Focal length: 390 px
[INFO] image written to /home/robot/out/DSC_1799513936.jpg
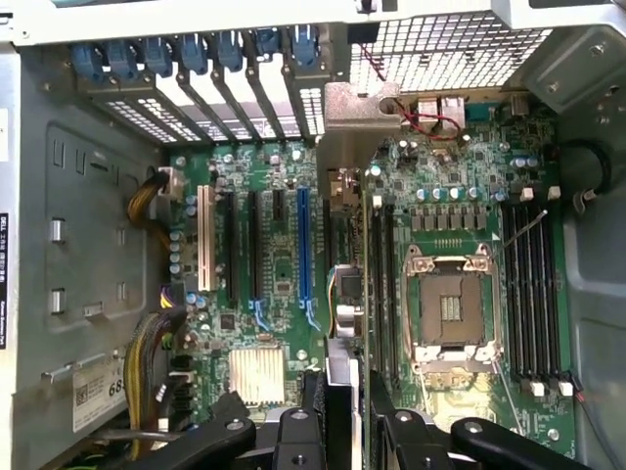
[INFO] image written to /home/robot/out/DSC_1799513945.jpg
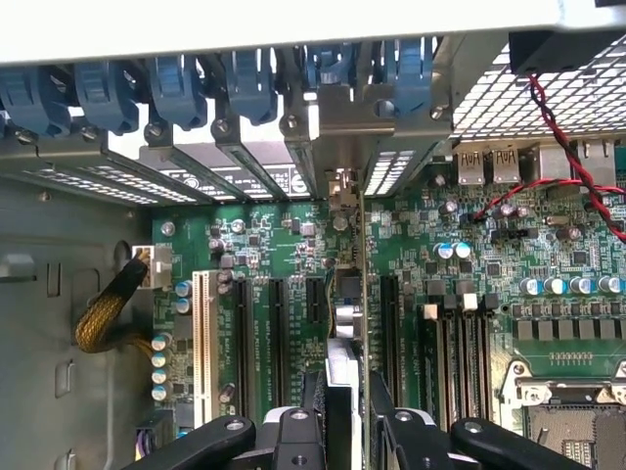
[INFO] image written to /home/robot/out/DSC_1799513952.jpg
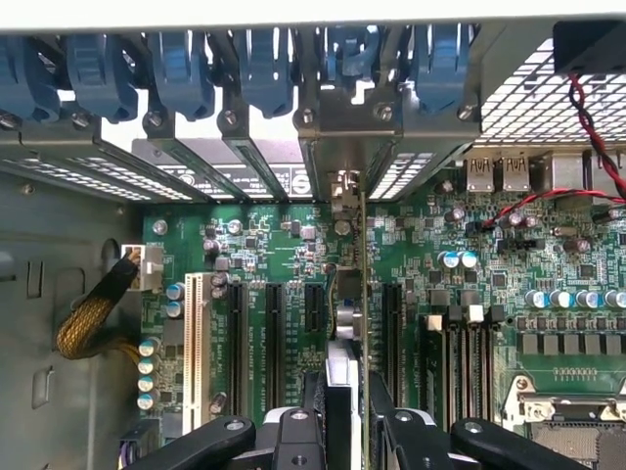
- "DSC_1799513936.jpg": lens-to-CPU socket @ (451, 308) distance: 308mm
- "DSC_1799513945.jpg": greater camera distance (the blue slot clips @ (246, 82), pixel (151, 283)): Pixel (151, 283)
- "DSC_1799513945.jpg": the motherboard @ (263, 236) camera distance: 221mm
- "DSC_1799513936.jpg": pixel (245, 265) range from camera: 323mm
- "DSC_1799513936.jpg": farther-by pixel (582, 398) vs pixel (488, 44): 63mm
